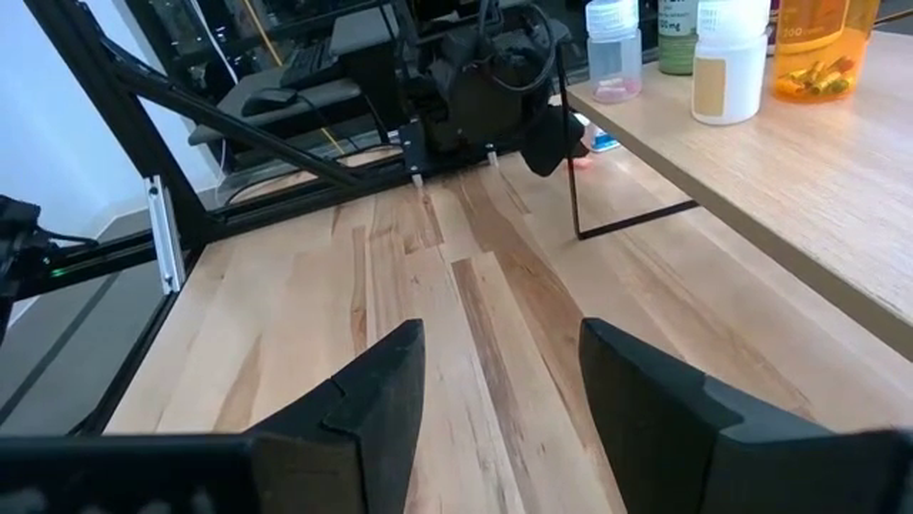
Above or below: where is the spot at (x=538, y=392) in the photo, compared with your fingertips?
below
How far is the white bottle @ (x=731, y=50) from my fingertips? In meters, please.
0.213 m
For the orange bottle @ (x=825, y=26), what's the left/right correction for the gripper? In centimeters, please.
17.2 cm to the right
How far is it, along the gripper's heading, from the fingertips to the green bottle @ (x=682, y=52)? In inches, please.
9.4 in
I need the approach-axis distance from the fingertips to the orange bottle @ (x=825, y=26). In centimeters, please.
16.6 cm
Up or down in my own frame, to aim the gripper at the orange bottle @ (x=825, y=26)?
up
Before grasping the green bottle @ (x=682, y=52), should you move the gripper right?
yes
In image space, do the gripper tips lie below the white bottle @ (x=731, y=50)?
yes
